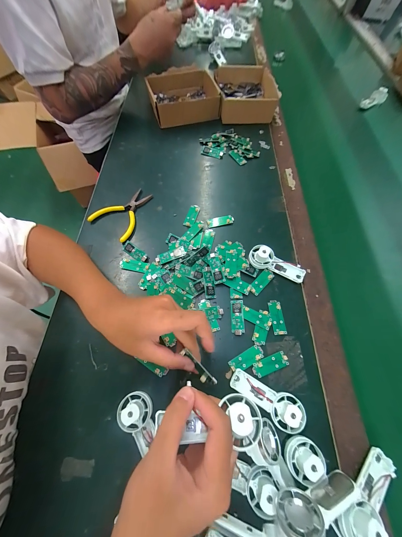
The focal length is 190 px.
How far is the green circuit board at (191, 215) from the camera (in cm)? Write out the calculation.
Edge pixels: (196, 205), (187, 227)
Actual size across the line of sight ≈ 4.7 cm
Size in pixels = √((196 − 187)² + (227 − 205)²) = 24 px
Depth = focal length × actual size ÷ size in pixels = 190 × 4.7 ÷ 24 = 37.2 cm
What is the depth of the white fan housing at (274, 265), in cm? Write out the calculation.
Edge pixels: (249, 252), (305, 273)
Actual size across the line of sight ≈ 9.9 cm
Size in pixels = √((305 − 249)² + (273 − 252)²) = 60 px
Depth = focal length × actual size ÷ size in pixels = 190 × 9.9 ÷ 60 = 31.4 cm
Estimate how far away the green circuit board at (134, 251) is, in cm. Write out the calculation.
Edge pixels: (123, 244), (147, 261)
Actual size across the line of sight ≈ 5.2 cm
Size in pixels = √((147 − 123)² + (261 − 244)²) = 29 px
Depth = focal length × actual size ÷ size in pixels = 190 × 5.2 ÷ 29 = 34.1 cm
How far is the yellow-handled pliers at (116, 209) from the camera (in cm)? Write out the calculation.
Edge pixels: (151, 194), (120, 242)
Actual size across the line of sight ≈ 11.3 cm
Size in pixels = √((151 − 120)² + (242 − 194)²) = 57 px
Depth = focal length × actual size ÷ size in pixels = 190 × 11.3 ÷ 57 = 37.7 cm
